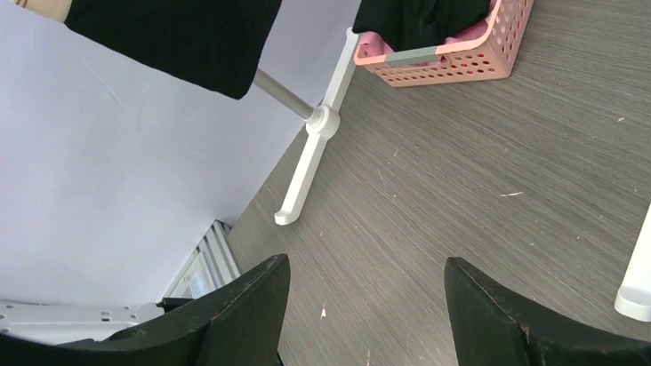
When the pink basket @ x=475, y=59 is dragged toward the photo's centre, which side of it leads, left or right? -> left
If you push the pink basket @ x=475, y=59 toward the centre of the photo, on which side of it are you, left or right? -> right
